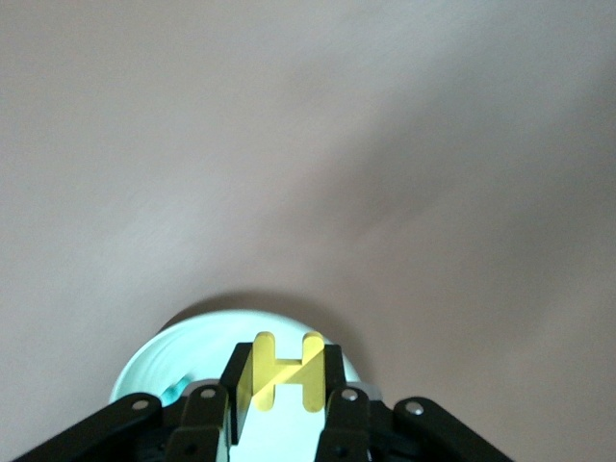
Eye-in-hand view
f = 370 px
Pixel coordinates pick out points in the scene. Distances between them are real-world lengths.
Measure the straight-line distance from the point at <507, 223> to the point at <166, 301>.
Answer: Straight line: 27.7 cm.
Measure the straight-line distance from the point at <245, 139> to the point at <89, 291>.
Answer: Straight line: 17.1 cm.
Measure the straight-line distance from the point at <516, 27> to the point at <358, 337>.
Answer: Straight line: 26.1 cm.
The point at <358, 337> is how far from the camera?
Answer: I'd estimate 30.9 cm.
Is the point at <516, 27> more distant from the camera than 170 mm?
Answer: Yep.
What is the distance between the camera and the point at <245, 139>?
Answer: Its depth is about 27.2 cm.
